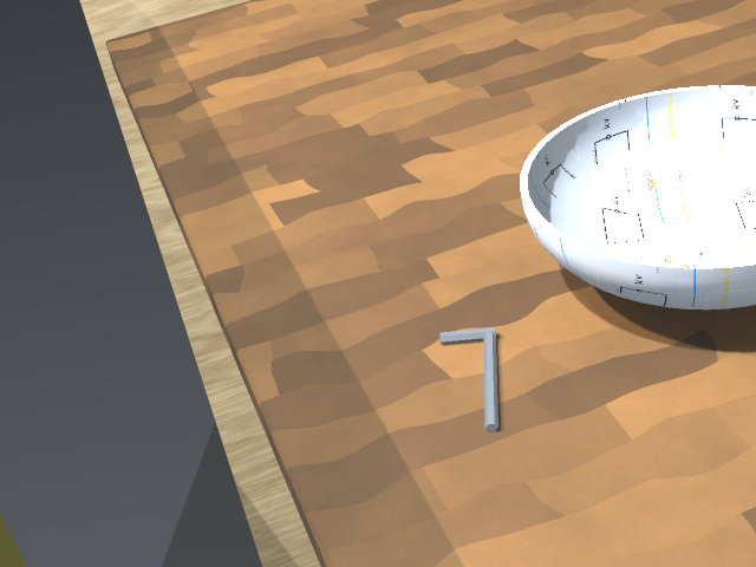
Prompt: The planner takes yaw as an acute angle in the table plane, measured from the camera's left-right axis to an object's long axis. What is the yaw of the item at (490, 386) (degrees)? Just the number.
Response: 86

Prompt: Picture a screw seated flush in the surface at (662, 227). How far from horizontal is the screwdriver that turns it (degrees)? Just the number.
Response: 90

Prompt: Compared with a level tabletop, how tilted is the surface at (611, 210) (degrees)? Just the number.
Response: 29

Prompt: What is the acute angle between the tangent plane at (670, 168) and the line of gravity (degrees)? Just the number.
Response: 54

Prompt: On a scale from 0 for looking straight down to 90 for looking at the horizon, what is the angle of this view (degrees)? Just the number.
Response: 57

